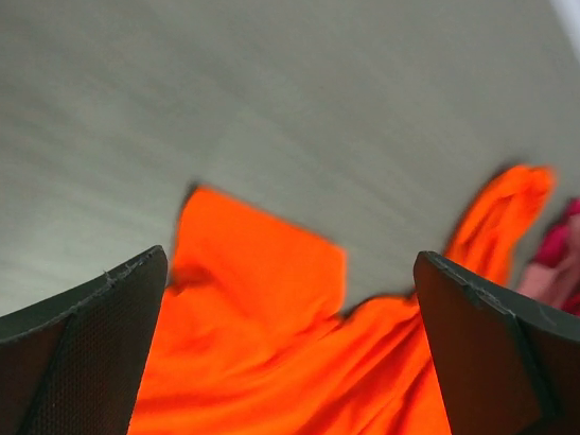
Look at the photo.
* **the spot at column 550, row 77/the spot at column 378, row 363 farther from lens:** the spot at column 550, row 77
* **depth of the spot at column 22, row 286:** 0.243 metres
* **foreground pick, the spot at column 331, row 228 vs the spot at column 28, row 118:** the spot at column 28, row 118
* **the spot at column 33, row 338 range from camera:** 0.074 metres
